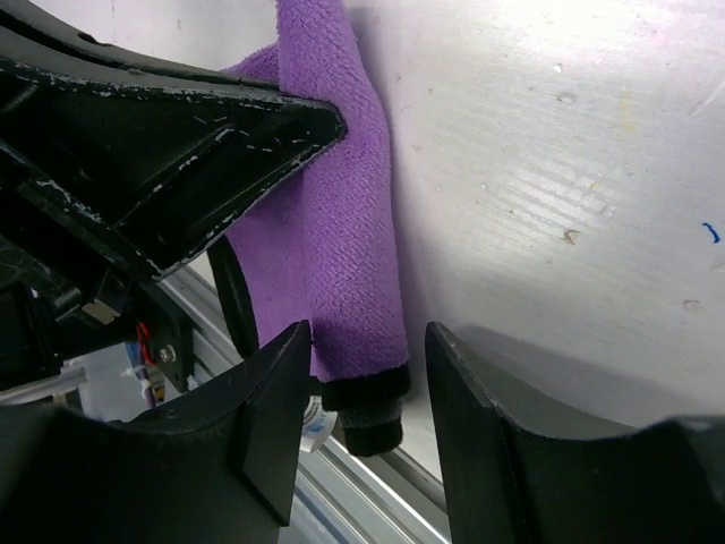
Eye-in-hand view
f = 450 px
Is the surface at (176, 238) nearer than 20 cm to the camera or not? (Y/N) Y
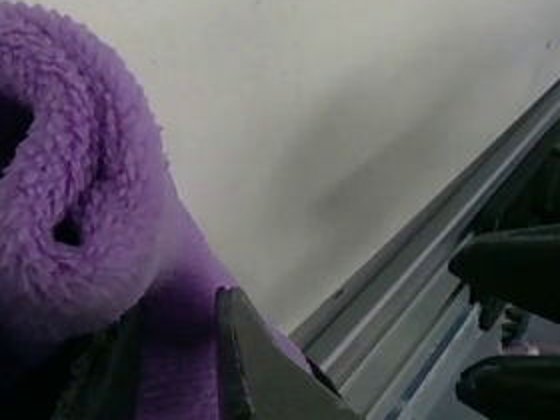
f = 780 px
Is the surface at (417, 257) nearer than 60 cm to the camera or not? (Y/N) Y
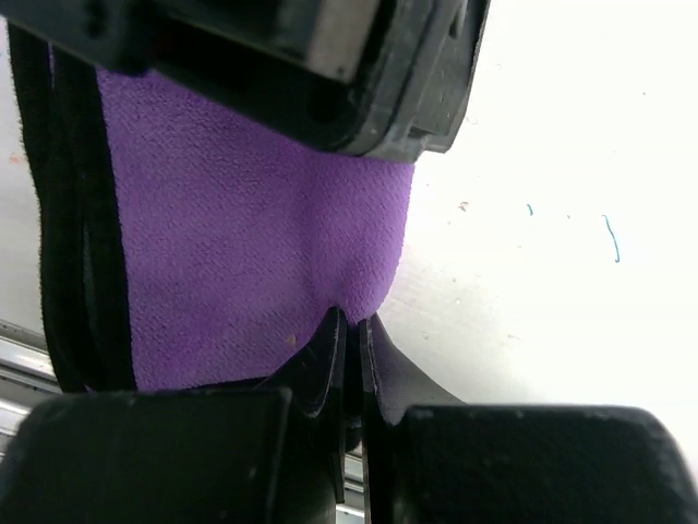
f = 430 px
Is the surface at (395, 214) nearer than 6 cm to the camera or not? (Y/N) N
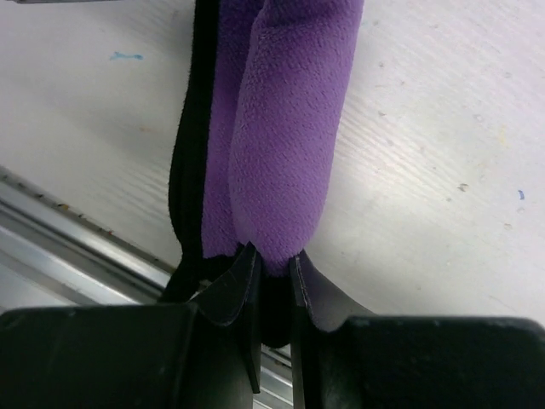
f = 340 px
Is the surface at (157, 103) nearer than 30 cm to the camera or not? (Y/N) Y
